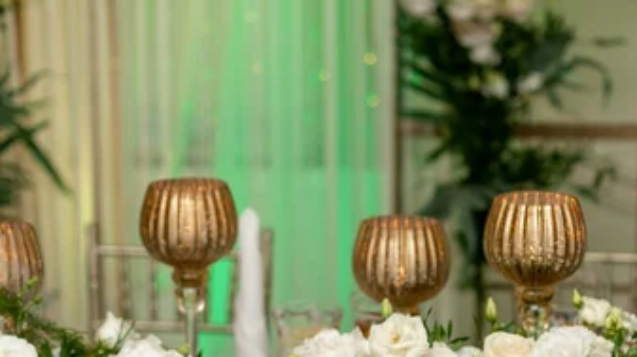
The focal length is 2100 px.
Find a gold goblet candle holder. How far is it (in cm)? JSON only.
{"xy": [189, 237], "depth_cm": 282.0}
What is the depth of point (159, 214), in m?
2.82
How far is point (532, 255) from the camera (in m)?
2.61
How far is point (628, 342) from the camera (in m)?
2.42
